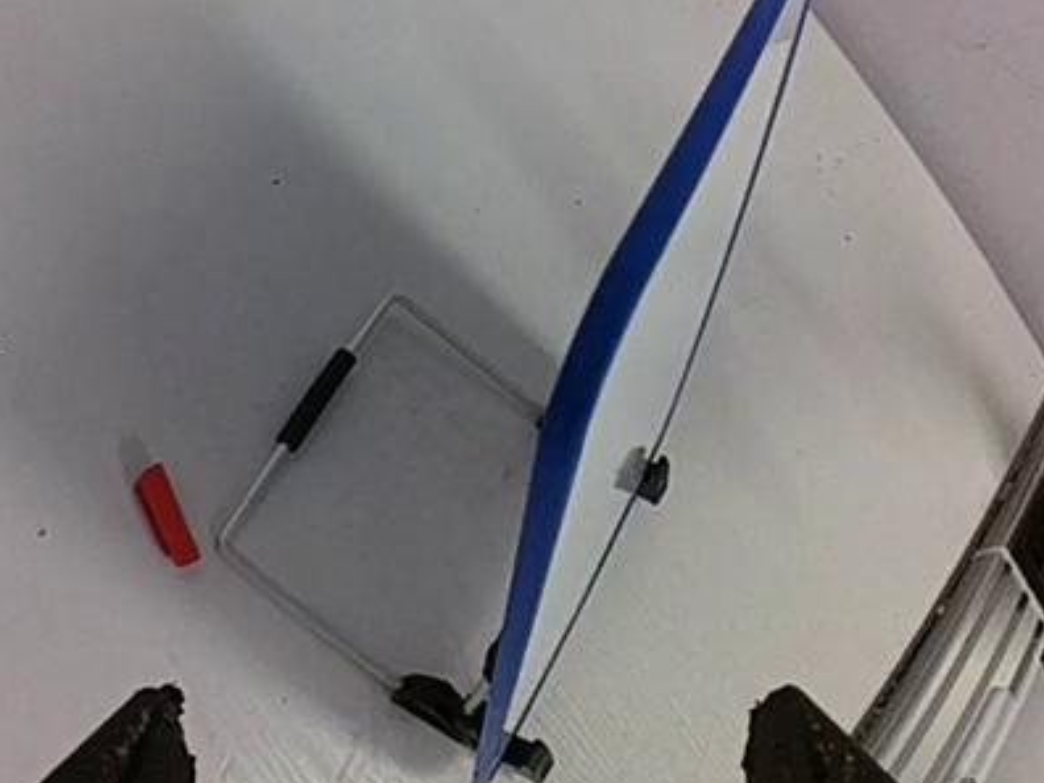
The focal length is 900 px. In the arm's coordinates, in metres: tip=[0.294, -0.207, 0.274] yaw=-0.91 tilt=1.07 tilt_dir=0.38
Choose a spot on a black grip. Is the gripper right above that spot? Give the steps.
Black grip: pixel (338, 365)
Going straight down, the gripper lands at: (162, 746)
Gap right in the image ≈ 0.058 m
Gap up in the image ≈ 0.175 m
Image right, in the arm's axes = (cos(yaw), sin(yaw)) = (cos(-0.91), sin(-0.91)) = (0.614, -0.790)
Image up, in the arm's axes = (-sin(yaw), cos(yaw)) = (0.790, 0.614)
Move = gap right × image right + gap up × image up = 0.058 × (0.614, -0.790) + 0.175 × (0.790, 0.614) = (0.174, 0.062) m
Target = tip + move = (0.294, -0.207) + (0.174, 0.062) = (0.468, -0.145) m
Length of the move = √(0.174² + 0.062²) = 0.185 m
Lined up (within 0.02 m)? 0.185 ≥ 0.02, so no
